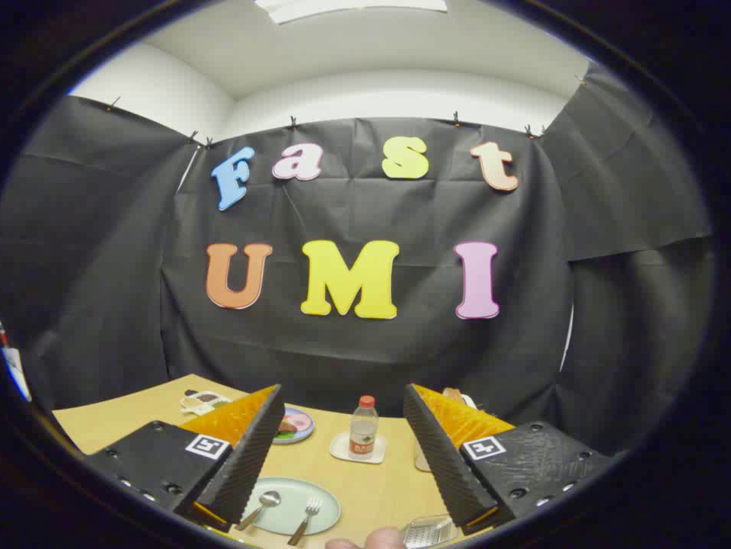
(1) How far do you reckon the card near (204,400) is from the white coaster near (339,448), in inches? Digits only.
Solution: 18.6
(2) What distance separates the point at (156,324) from the camera, in inches? Digits only.
Solution: 32.6
(3) What's the distance to the point at (368,153) from the camera position, in inches? Digits only.
Solution: 36.6
(4) Given the point at (302,378) and the card near (204,400), return the one farther from the camera.
Solution: point at (302,378)
(5) What distance separates the red cap near (367,401) from the camera, in inches? Digits only.
Solution: 16.6
(6) I'm trying to tell which is farther from the camera, the white coaster near (339,448) or the point at (409,210).
Solution: point at (409,210)
(7) camera to the point at (445,120) distance pls
[inches] Digits only.
Solution: 34.7
(8) How far away does the point at (505,123) sit from the point where this was shot, in inches? Digits only.
Solution: 31.7
